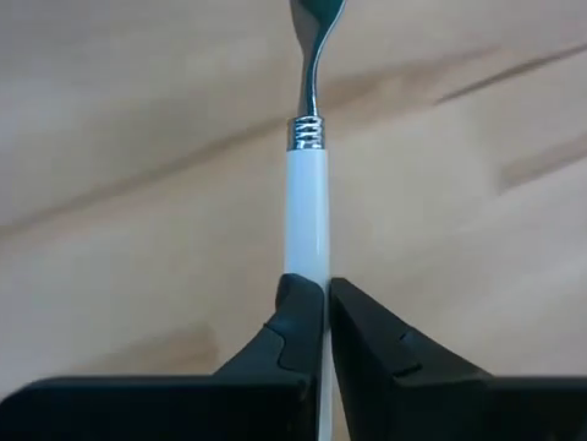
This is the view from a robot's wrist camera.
What's the camera's distance to the spot at (410, 81)?

Its depth is about 16.0 cm.

Compute the depth of the white-handled fork at (306, 195) in camera coordinates.

Its depth is about 10.7 cm.

I want to know how far the spot at (281, 81) is from the camera.

Estimated at 15.4 cm.

Would you say the spot at (76, 311) lies more than 8.7 cm from where the camera is? Return a boolean.

True

Depth of the spot at (502, 333) from the viewer?

I'd estimate 16.0 cm.

Check whether the spot at (283, 131) lies at a greater depth than the spot at (378, 360). Return a boolean.

True

